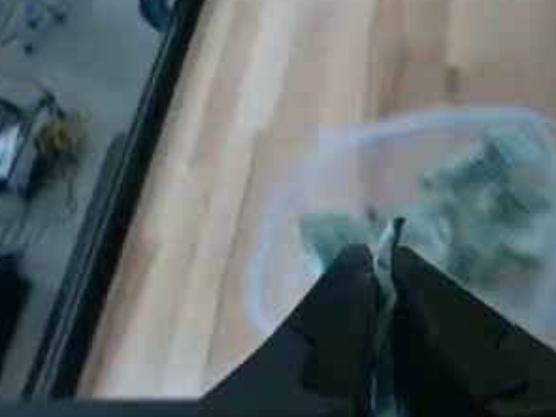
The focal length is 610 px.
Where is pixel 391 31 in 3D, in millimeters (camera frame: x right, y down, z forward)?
(68, -106, 355)

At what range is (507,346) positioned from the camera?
2.68 inches

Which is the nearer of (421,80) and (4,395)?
(421,80)

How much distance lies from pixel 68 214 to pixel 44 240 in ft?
0.569

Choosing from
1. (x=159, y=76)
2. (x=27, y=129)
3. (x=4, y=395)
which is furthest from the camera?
(x=27, y=129)

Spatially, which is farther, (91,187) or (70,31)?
(70,31)

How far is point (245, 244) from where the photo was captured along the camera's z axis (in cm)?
37.0

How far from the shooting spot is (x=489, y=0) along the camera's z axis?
12.12 inches

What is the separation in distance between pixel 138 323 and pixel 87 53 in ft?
10.825

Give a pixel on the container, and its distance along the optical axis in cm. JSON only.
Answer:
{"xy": [423, 229], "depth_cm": 26.0}

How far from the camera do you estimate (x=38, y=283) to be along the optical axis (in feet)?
8.552

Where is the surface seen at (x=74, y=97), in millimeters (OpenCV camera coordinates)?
(-1069, -591, 3270)

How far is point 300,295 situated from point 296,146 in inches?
3.89

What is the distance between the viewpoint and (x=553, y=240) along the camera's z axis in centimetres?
21.6

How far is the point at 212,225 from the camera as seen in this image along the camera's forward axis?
40.1 centimetres

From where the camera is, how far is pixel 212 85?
47.9 cm

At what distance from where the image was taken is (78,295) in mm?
452

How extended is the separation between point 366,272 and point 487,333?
2.4 centimetres
